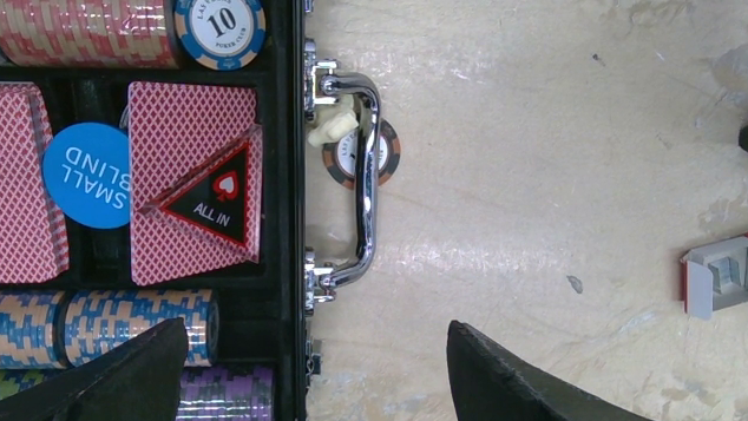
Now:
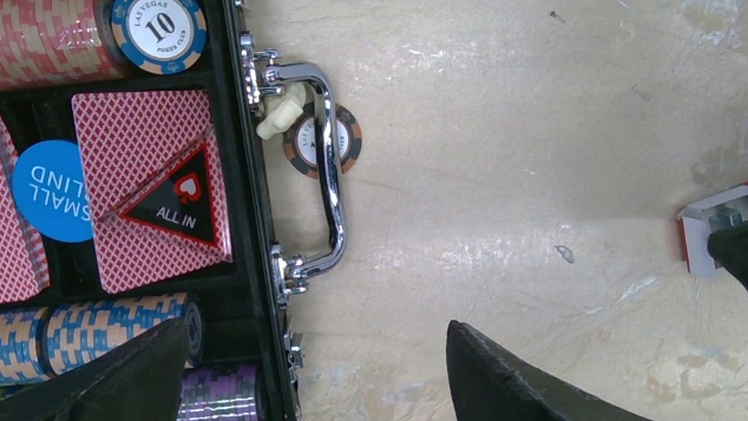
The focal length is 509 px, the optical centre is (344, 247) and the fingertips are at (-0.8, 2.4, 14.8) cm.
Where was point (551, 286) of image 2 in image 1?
[558, 314]
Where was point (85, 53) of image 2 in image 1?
[148, 41]
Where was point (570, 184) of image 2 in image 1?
[588, 219]
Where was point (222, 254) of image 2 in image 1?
[248, 254]
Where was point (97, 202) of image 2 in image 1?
[139, 192]
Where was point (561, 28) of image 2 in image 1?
[600, 71]
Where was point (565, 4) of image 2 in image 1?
[608, 48]
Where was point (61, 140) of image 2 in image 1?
[102, 124]
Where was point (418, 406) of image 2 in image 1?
[417, 417]
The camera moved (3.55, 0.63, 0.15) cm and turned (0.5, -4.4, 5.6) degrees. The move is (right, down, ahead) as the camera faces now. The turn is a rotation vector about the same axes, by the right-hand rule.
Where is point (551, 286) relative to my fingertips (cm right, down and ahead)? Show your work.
Match in image 1: (558, 314)
Lens distortion: small
Without the rotation = (558, 314) rotated by (-0.5, 4.4, -5.6) degrees = (612, 297)
Disparity in x = 612 - 551 = 61 px
Pixels from centre = 612 - 344 = 268 px
Depth = (focal length * move right - pixels from centre * move ahead) / disparity = (509 * 3.55 - 268 * 0.15) / 61 = (1806.95 - 40.2) / 61 = 1766.75 / 61 = 29.0 cm
Right of the camera = (x - centre x) * depth / focal length = (551 - 344) * 29.0 / 509 = 11.8 cm
Down from the camera = (y - centre y) * depth / focal length = (286 - 247) * 29.0 / 509 = 2.2 cm
From the fingertips = (right, down, depth) - fingertips = (11.8, 2.2, 29.0) - (-0.8, 2.4, 14.8) = (12.6, -0.2, 14.2) cm
Between the fingers? no
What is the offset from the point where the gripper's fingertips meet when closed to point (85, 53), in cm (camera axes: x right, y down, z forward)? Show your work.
Match in image 1: (148, 41)
Lens distortion: small
Without the rotation = (148, 41) rotated by (-0.5, 4.4, -5.6) degrees = (174, 69)
Disparity in x = 174 - 85 = 89 px
Pixels from centre = 174 - 344 = -170 px
Depth = (focal length * move right - pixels from centre * move ahead) / disparity = (509 * 3.55 - (-170) * 0.15) / 89 = (1806.95 - (-25.5)) / 89 = 1832.45 / 89 = 20.6 cm
Right of the camera ~ -10.6 cm
Down from the camera ~ -8.0 cm
From the fingertips = (right, down, depth) - fingertips = (-10.6, -8.0, 20.6) - (-0.8, 2.4, 14.8) = (-9.8, -10.4, 5.8) cm
Between the fingers? no
